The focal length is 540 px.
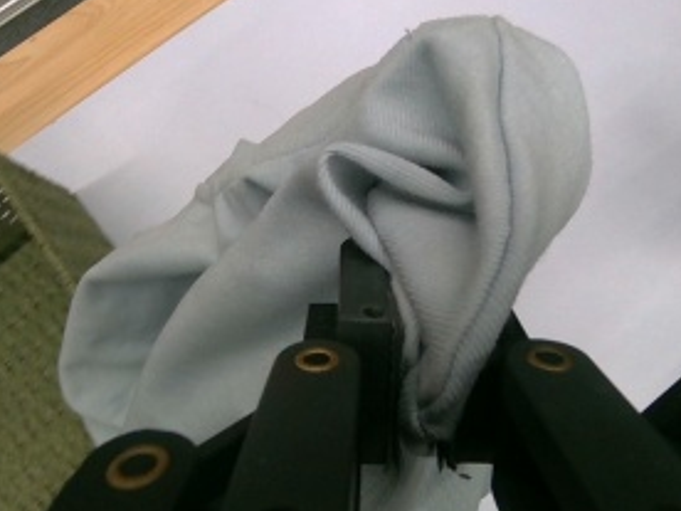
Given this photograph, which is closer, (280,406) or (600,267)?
(280,406)

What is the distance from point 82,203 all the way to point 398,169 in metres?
0.425

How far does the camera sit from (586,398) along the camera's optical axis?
64mm

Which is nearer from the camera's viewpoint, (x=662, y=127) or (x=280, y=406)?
(x=280, y=406)

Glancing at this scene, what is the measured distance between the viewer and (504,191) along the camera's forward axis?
8.2 cm

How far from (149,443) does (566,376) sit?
0.052 m

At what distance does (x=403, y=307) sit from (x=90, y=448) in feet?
1.357

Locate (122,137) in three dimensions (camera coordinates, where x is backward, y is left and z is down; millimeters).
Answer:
(-460, 188, -102)

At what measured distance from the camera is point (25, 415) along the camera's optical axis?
42.5 centimetres

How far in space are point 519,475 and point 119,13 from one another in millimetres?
538

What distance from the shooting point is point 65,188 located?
0.435m

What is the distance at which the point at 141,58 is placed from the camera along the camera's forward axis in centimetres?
47.2

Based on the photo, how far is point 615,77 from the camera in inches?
18.29

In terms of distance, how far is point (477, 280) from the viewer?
0.081 metres

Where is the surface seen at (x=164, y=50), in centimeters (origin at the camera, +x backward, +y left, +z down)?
(-47.0, 15.6, -18.1)

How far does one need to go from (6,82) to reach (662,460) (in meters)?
0.573

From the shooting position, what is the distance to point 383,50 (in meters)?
0.469

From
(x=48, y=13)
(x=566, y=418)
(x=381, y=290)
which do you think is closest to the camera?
(x=566, y=418)

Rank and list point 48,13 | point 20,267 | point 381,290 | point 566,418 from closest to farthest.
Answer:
point 566,418
point 381,290
point 20,267
point 48,13

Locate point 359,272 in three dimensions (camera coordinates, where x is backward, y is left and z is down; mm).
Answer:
(-93, -3, 3)

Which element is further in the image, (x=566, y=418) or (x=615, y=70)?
(x=615, y=70)

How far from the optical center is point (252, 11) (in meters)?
0.475

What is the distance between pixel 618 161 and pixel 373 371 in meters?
0.451
